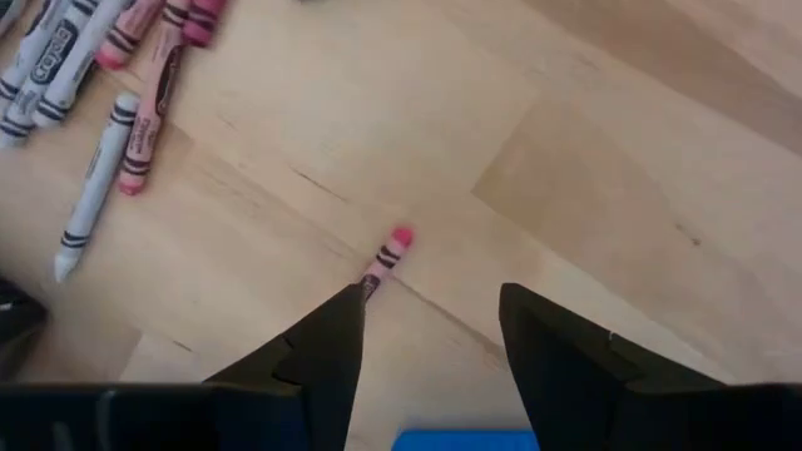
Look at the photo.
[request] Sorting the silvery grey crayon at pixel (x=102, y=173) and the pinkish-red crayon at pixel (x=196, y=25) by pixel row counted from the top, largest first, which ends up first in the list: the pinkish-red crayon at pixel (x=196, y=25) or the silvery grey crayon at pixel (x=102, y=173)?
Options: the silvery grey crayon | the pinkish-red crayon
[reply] the silvery grey crayon
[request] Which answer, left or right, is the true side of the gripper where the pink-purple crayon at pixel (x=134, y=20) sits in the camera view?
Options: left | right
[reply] left
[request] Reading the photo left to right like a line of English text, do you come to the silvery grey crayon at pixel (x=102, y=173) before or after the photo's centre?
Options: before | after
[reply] before
